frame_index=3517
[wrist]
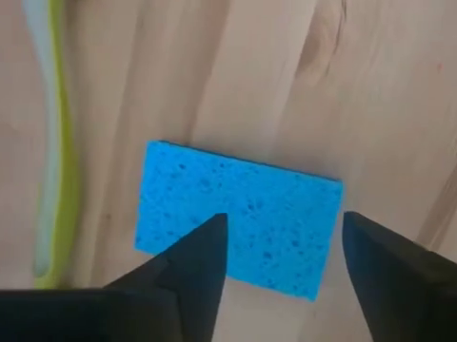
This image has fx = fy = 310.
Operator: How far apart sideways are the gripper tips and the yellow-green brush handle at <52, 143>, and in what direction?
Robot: left by 5.0 inches
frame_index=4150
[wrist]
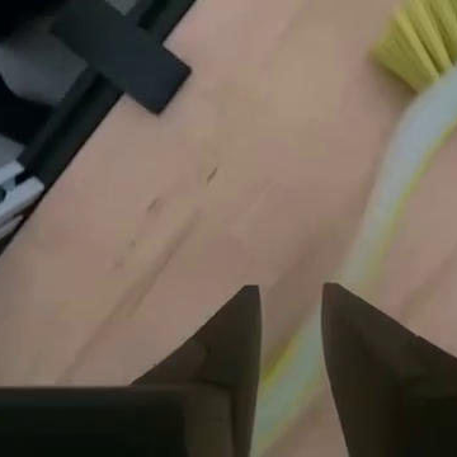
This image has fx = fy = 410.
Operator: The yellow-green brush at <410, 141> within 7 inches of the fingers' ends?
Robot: yes
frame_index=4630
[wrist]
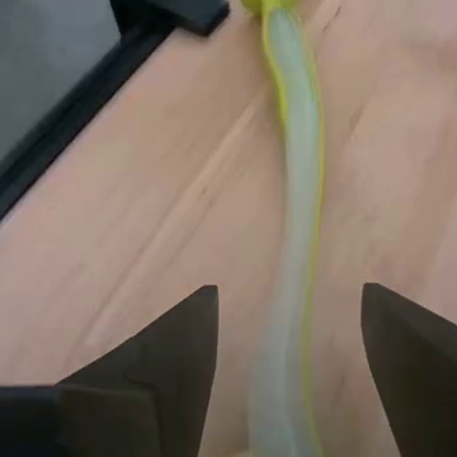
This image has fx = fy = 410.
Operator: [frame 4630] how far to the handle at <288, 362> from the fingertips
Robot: 1.1 inches
